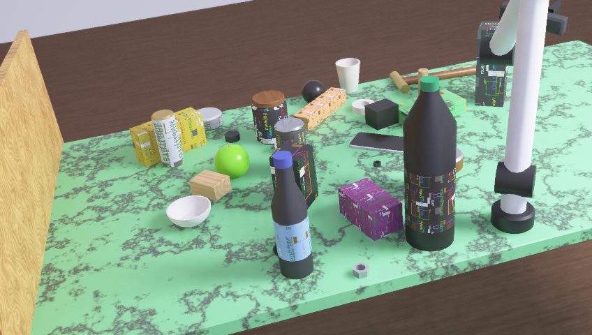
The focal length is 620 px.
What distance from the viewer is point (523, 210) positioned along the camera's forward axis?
1118 mm

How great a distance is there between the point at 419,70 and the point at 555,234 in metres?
0.657

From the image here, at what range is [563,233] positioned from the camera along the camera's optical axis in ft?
3.640

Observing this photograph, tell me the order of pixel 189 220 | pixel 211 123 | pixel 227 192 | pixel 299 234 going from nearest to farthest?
pixel 299 234 < pixel 189 220 < pixel 227 192 < pixel 211 123

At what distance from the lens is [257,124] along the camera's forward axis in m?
1.515

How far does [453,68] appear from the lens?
1843 millimetres

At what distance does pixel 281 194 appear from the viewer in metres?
1.006

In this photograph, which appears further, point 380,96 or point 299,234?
point 380,96

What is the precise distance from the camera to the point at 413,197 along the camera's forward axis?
1.066m

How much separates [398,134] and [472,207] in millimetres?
355

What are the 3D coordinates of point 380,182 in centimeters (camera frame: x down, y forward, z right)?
(3.2, 132.7, 18.0)

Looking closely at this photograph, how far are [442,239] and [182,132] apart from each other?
28.38 inches

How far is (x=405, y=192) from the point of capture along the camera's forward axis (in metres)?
1.088

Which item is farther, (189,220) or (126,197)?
(126,197)

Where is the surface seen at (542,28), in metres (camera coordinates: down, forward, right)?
(-0.227, 1.014, 0.405)

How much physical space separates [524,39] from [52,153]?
3.618ft

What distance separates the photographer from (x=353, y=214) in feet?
3.892

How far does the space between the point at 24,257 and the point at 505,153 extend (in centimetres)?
86.7

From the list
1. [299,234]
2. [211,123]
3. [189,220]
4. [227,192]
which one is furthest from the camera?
[211,123]

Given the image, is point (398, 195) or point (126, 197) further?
point (126, 197)

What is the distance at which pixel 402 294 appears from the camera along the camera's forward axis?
6.843 feet

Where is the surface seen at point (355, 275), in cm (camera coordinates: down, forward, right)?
(18.5, 106.3, 10.3)

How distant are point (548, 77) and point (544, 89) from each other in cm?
9.0
